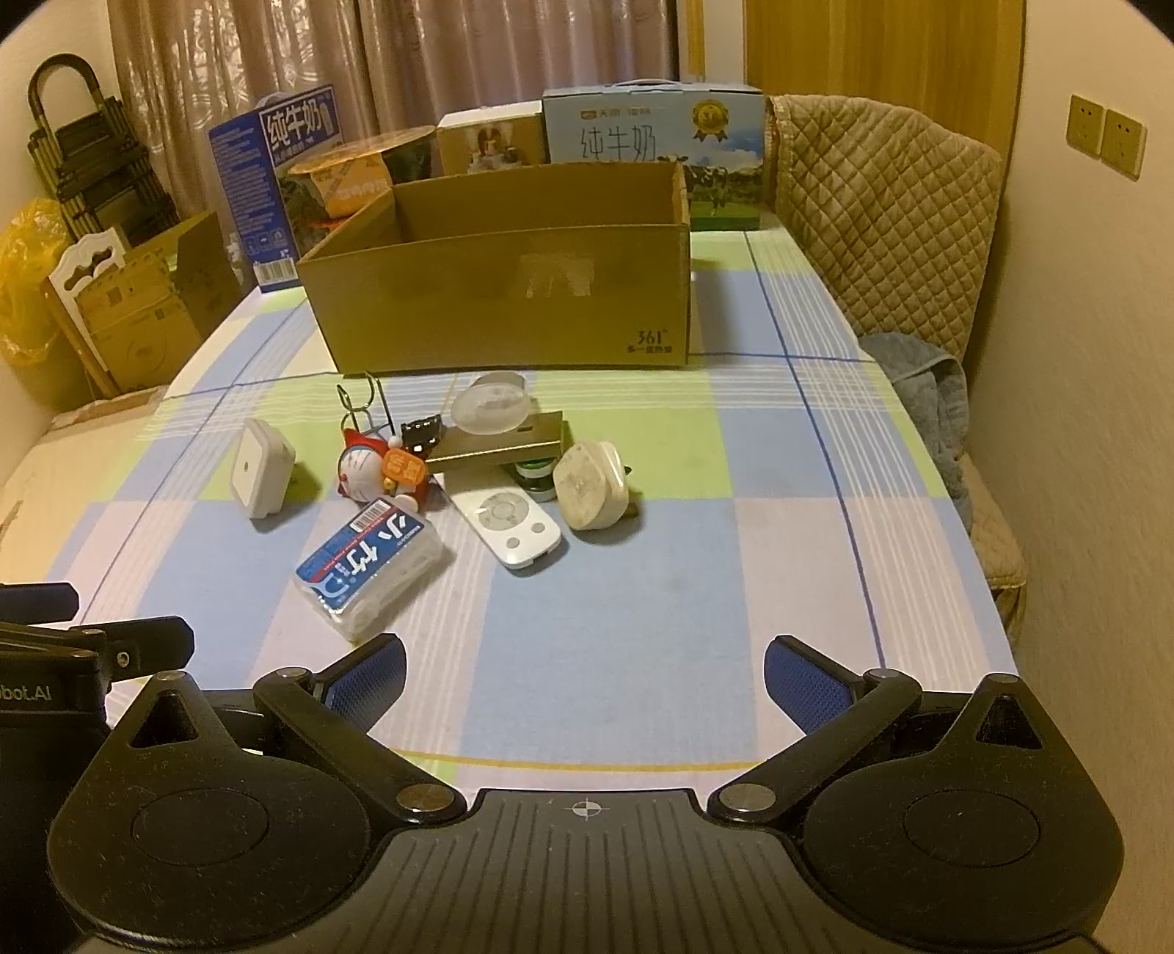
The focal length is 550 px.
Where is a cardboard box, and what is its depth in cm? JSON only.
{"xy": [527, 266], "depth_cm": 38.6}
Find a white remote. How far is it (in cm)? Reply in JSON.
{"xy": [515, 528], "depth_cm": 32.7}
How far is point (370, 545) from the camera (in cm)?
30.5
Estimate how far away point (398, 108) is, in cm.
119.4
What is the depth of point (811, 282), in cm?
54.4
